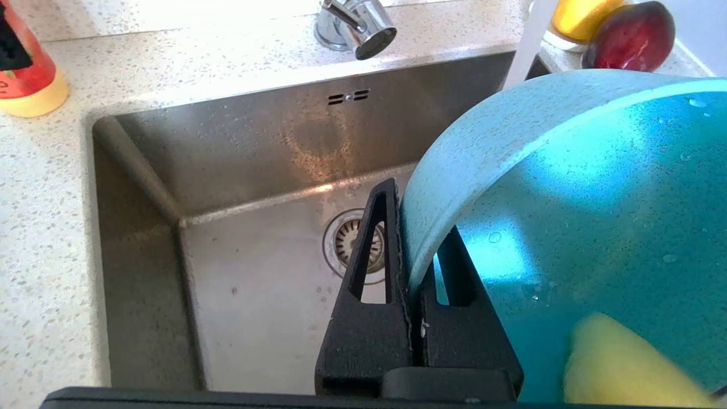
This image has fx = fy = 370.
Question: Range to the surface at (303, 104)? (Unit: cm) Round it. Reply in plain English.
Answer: The range from the camera to the surface at (303, 104) is 42 centimetres.

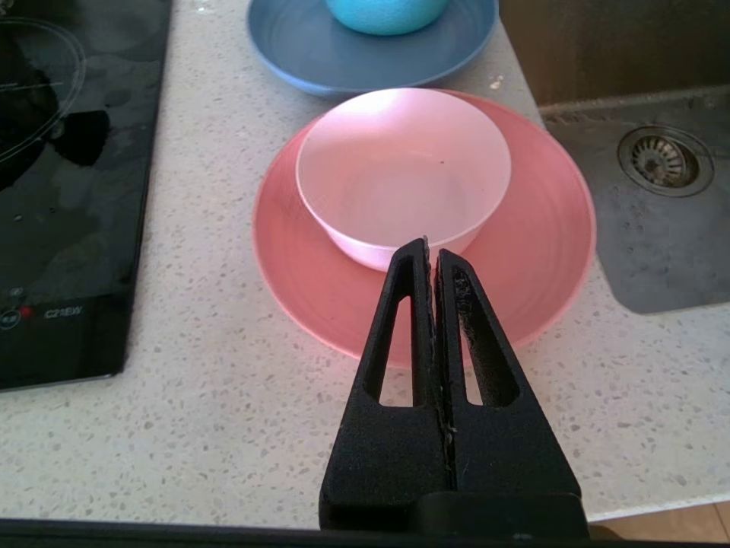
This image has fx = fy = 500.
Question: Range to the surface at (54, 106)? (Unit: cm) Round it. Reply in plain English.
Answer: The range from the camera to the surface at (54, 106) is 41 centimetres.

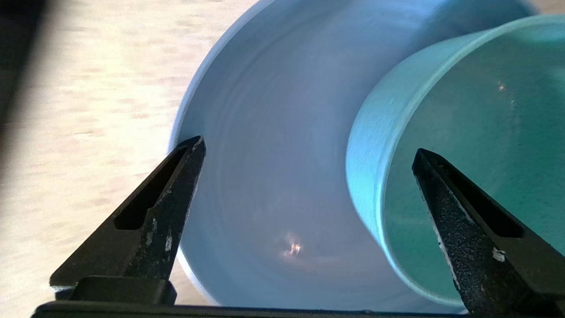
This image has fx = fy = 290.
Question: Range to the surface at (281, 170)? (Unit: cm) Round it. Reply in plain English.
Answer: The range from the camera to the surface at (281, 170) is 16 centimetres.

